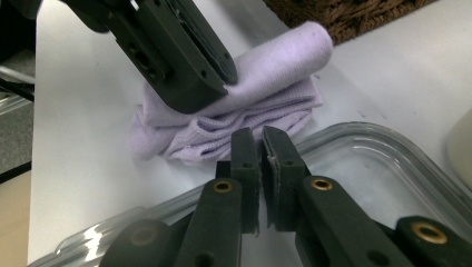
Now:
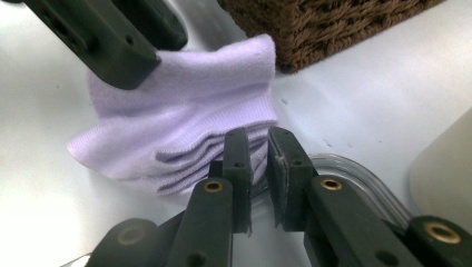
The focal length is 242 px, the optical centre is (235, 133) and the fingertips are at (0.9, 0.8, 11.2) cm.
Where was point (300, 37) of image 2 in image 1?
[335, 12]
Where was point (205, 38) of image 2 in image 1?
[237, 19]
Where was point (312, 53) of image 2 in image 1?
[344, 31]
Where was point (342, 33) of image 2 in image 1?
[375, 11]
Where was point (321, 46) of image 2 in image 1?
[353, 23]
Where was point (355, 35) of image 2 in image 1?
[388, 13]
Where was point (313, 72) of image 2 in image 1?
[344, 50]
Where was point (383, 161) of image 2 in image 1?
[419, 130]
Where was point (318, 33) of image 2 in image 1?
[353, 9]
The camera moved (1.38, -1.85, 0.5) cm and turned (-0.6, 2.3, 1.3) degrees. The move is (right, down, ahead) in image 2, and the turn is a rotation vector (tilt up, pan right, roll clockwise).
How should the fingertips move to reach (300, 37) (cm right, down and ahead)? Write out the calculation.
Match in image 1: (335, 12)
Lens distortion: small
Corrected for the turn = (335, 12) rotated by (0.6, -2.3, -1.3) degrees = (322, 9)
Shift in y = 9 - 37 = -28 px
Pixels from centre = 9 - 133 = -124 px
Depth = (focal length * move down - pixels from centre * move ahead) / shift = (242 * (-1.85) - (-124) * 0.5) / (-28) = (-447.7 - (-62)) / (-28) = -385.7 / (-28) = 13.8 cm
Right of the camera = (x - centre x) * depth / focal length = (300 - 235) * 13.8 / 242 = 3.7 cm
Down from the camera = (y - centre y) * depth / focal length = (37 - 133) * 13.8 / 242 = -5.5 cm
Offset = (right, down, depth) - fingertips = (3.7, -5.5, 13.8) - (0.9, 0.8, 11.2) = (2.8, -6.3, 2.6) cm
Would the fingertips close on that exact spot? no
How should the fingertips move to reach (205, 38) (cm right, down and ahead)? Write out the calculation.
Match in image 1: (237, 19)
Lens distortion: small
Corrected for the turn = (237, 19) rotated by (0.6, -2.3, -1.3) degrees = (225, 16)
Shift in y = 16 - 38 = -22 px
Pixels from centre = 16 - 133 = -117 px
Depth = (focal length * move down - pixels from centre * move ahead) / shift = (242 * (-1.85) - (-117) * 0.5) / (-22) = (-447.7 - (-58.5)) / (-22) = -389.2 / (-22) = 17.7 cm
Right of the camera = (x - centre x) * depth / focal length = (205 - 235) * 17.7 / 242 = -2.2 cm
Down from the camera = (y - centre y) * depth / focal length = (38 - 133) * 17.7 / 242 = -6.9 cm
Offset = (right, down, depth) - fingertips = (-2.2, -6.9, 17.7) - (0.9, 0.8, 11.2) = (-3.1, -7.7, 6.5) cm
Would the fingertips close on that exact spot? no
